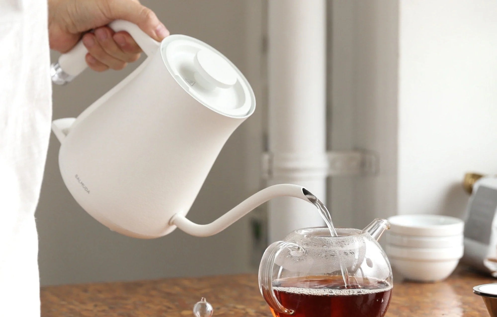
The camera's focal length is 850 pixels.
[request] How long do you think the kettle lid is? Tell me briefly.
[reply] Estimated 0.10 m.
[request] How long do you think the white ceramic bowl at (426, 224) is? Tell me briefly.
[reply] Estimated 0.09 m.
[request] How long do you think the gooseneck spout at (241, 209) is? Tell me briefly.
[reply] Estimated 0.11 m.
[request] The white electric kettle — how wide is it in reality? Tell me briefly.
[reply] Approximately 0.26 m.
[request] Give me the width of the stacked ceramic bowl at (425, 245), please. Tell me briefly.
[reply] Around 0.10 m, I'd say.
[request] Checking: how far is the gooseneck spout at (241, 209) from my camera right now? Answer in a sentence.
[reply] I'd say 0.75 m.
